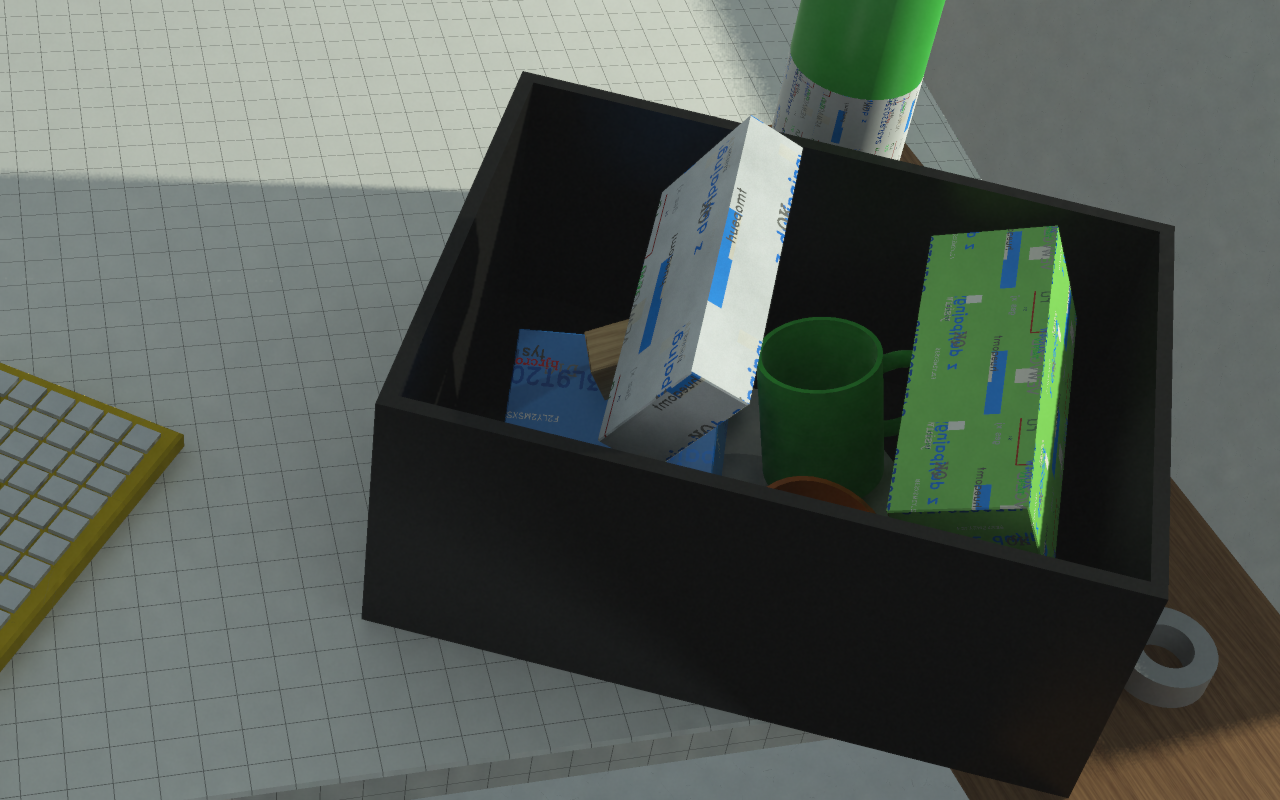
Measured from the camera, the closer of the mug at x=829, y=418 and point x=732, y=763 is the mug at x=829, y=418.
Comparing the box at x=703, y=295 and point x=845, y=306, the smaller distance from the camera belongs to the box at x=703, y=295.
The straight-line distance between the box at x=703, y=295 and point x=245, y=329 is 0.37m.
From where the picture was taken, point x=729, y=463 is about 1.22m away.
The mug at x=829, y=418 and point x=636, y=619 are 0.16m apart.
